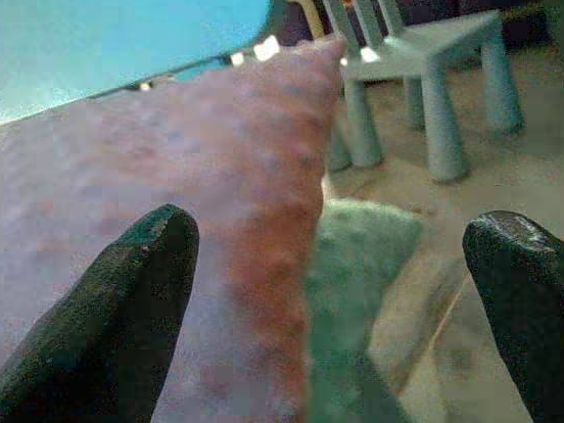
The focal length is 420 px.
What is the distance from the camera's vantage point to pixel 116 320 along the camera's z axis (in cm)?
6.6

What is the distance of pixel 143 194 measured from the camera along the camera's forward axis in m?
0.159

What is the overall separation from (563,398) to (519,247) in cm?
2.6

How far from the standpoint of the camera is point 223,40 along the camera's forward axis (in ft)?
0.915

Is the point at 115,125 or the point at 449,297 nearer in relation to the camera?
the point at 115,125

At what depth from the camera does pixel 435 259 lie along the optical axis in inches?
29.32

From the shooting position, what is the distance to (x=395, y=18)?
3.441 feet

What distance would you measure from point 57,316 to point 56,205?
122 mm

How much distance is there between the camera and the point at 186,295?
9.9cm

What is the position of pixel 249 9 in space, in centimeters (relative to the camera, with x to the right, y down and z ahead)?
(-2.1, -12.8, 26.1)

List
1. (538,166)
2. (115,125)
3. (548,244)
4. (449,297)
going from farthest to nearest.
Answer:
(538,166)
(449,297)
(115,125)
(548,244)

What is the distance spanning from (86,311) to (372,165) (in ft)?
3.476

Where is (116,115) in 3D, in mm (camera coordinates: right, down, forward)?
(-94, -55, 239)

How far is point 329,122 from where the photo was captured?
0.762ft

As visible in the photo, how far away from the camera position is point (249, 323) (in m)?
0.122

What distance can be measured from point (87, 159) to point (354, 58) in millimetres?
893

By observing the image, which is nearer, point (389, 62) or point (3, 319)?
point (3, 319)

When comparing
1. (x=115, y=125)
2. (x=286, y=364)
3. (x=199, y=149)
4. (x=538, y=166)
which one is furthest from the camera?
(x=538, y=166)

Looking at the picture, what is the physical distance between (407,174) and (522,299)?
0.956 metres

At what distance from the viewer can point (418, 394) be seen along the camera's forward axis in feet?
1.751

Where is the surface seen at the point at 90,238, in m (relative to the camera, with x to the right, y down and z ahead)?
(-0.067, 0.010, 0.149)

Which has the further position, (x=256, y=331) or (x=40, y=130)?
(x=40, y=130)

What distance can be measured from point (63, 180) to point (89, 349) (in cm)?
14.9
